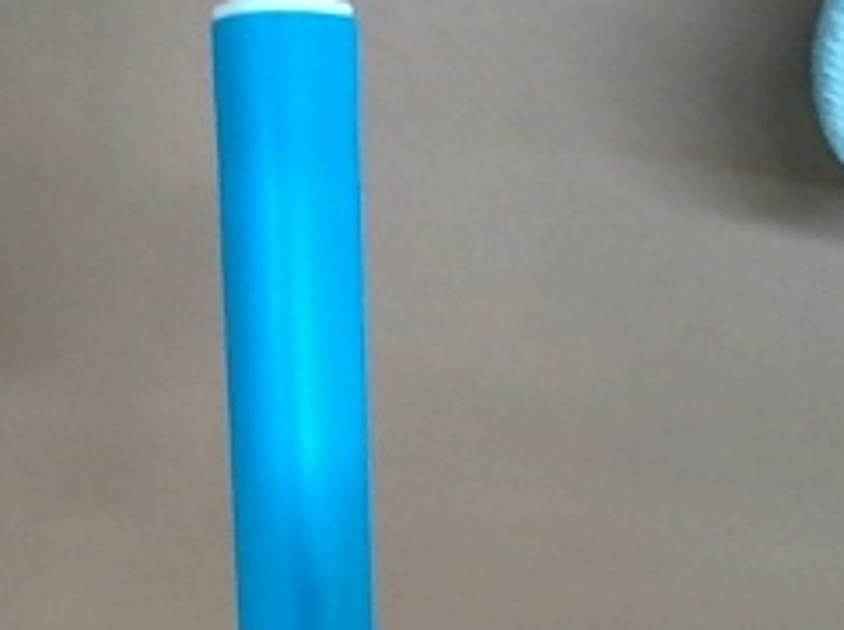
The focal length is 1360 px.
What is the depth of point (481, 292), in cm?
30.4
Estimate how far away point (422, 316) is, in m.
0.303
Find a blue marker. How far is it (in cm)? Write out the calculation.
Position in the image: (285, 36)
Edges: (236, 535), (369, 531)
Apparent size = sqrt((369 - 236)**2 + (535 - 531)**2) = 133 px
Real size ~ 1.4 cm
Distance from the camera = focal length * real size / apparent size = 1360 * 1.4 / 133 = 14.3 cm
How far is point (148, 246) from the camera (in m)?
0.283
